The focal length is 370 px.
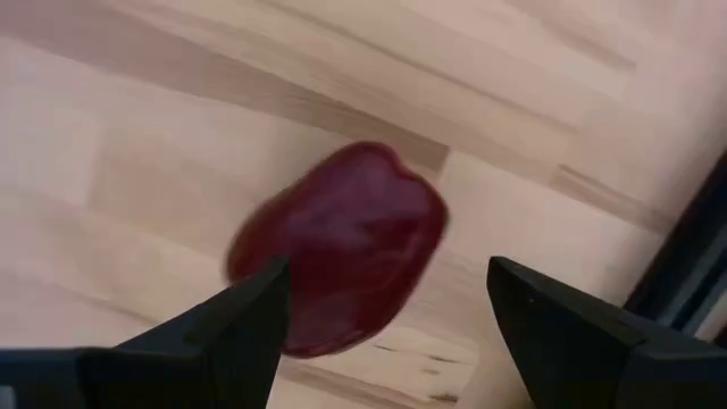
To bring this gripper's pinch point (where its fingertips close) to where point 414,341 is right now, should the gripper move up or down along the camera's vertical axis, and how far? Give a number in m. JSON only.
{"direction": "down", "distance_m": 0.054}

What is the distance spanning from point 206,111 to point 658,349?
0.175 metres

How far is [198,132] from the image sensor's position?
0.171 metres

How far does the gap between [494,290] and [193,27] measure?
0.529 ft

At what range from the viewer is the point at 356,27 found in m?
0.160

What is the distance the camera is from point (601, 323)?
2.58 inches

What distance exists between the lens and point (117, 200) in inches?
7.07

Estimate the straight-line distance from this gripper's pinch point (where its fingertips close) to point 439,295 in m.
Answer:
0.092

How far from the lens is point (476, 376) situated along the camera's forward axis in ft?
0.666

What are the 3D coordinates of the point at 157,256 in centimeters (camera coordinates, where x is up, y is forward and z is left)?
(-2.5, 18.7, 10.3)

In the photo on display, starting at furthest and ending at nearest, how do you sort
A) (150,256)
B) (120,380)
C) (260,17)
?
(150,256) > (260,17) > (120,380)

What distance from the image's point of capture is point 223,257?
0.186 meters

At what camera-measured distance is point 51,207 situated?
0.181 meters

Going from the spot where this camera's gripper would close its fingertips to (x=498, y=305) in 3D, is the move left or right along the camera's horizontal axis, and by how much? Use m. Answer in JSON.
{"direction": "right", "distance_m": 0.027}

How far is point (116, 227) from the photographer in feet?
0.600

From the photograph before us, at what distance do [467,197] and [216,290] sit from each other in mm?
136

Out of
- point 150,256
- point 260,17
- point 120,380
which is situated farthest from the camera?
point 150,256

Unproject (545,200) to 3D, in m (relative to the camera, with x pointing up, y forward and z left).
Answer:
(0.003, 0.180, -0.091)

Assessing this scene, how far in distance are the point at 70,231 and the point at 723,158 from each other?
32.1cm

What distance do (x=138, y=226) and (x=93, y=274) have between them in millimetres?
38

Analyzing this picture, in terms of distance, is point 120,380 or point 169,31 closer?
point 120,380

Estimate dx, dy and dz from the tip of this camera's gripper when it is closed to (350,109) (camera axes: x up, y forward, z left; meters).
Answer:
(0.063, 0.060, 0.015)

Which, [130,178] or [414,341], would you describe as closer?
[130,178]

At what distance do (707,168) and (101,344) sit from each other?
0.324 metres

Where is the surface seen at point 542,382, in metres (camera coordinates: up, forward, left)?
(-0.039, 0.081, -0.041)

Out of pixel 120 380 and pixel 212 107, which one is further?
pixel 212 107

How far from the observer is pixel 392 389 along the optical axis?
20.5cm
